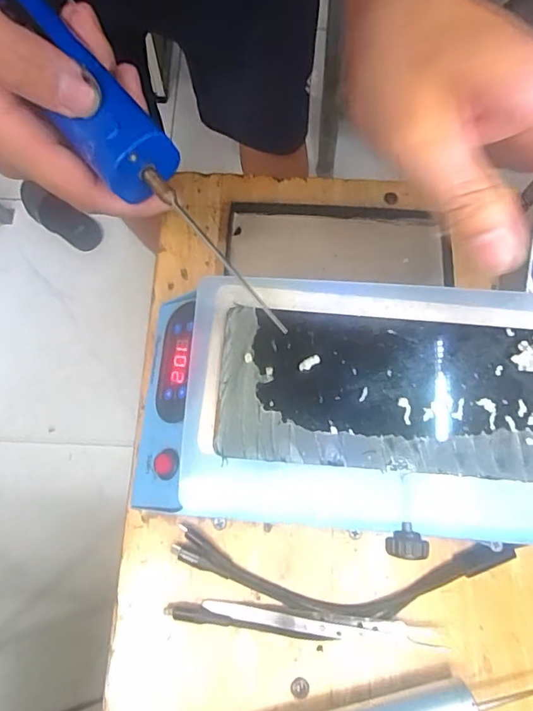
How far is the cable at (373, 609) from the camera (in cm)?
30.9
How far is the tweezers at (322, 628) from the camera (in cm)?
30.2
